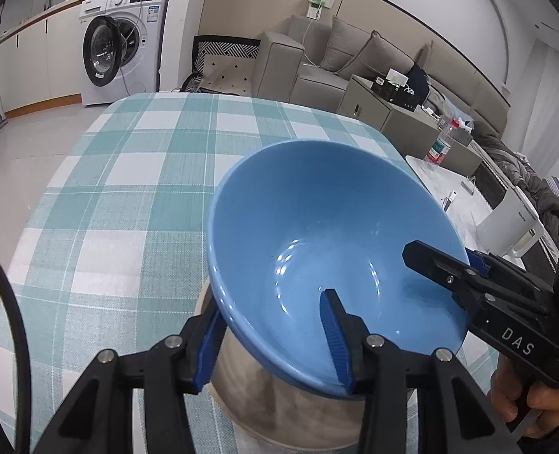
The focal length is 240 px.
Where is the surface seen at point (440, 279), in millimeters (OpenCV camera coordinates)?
(100, 32, 122)

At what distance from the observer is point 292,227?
186 mm

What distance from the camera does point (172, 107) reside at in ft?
1.34

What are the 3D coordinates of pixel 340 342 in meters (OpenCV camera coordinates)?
(0.024, 0.045, 0.084)

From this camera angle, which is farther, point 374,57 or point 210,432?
point 374,57

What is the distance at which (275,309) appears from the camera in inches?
6.00

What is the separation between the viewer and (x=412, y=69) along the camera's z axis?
126.5 cm

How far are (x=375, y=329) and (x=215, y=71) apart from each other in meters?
2.15

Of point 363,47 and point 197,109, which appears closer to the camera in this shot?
point 197,109

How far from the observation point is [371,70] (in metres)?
1.28

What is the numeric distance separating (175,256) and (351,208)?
0.557 ft

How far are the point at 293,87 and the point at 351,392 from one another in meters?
1.42

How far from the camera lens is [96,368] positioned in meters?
0.05

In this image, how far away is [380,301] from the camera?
17.2 cm

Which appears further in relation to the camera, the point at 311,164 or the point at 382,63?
the point at 382,63

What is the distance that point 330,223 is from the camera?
198 mm

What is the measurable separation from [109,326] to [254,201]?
0.546ft
